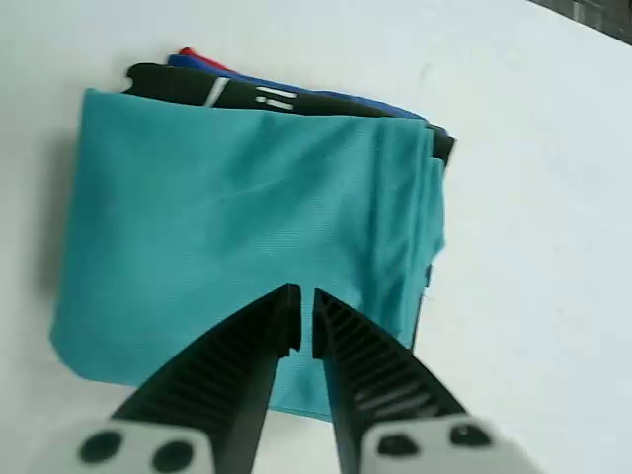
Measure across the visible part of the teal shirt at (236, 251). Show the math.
Actual size ≈ 16.1 cm
Endpoints: (66, 227), (425, 278)
Apparent size = √((425 - 66)² + (278 - 227)²) = 363 px
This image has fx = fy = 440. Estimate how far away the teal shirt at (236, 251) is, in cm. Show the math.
Distance from the camera = focal length × actual size / apparent size = 440 × 16.1 / 363 = 19.5 cm
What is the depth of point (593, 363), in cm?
33.5
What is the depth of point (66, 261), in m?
0.192
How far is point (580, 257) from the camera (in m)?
0.336
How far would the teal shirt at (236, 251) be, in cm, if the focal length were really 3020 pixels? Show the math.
Distance from the camera = focal length × actual size / apparent size = 3020 × 16.1 / 363 = 133.9 cm
